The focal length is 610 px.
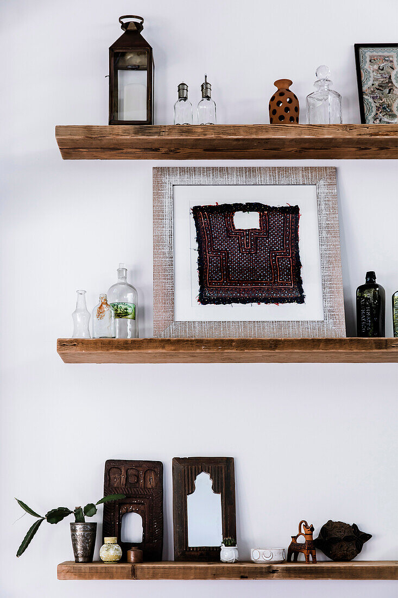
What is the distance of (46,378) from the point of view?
1873 mm

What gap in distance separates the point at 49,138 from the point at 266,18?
0.85 m

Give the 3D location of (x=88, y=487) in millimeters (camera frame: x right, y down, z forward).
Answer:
(-331, 563, 1813)

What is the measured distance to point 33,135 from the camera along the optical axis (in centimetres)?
201

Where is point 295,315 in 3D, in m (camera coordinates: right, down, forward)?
(0.30, 0.05, 1.87)

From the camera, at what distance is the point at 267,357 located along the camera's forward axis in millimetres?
1823

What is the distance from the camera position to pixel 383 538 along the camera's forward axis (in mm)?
1809

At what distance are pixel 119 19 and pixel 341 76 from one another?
2.54 feet

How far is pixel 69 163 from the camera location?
1994mm

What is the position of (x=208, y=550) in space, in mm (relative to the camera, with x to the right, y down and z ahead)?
(28, 726, 1749)

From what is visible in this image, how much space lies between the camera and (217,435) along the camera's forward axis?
1856 millimetres

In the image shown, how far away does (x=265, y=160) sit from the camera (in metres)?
2.02

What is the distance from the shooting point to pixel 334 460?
1858mm

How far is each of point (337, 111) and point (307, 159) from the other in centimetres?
18

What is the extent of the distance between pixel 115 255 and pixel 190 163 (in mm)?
394

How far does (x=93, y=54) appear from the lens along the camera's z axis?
205cm

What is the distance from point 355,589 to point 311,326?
2.56ft

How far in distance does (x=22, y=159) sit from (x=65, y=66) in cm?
36
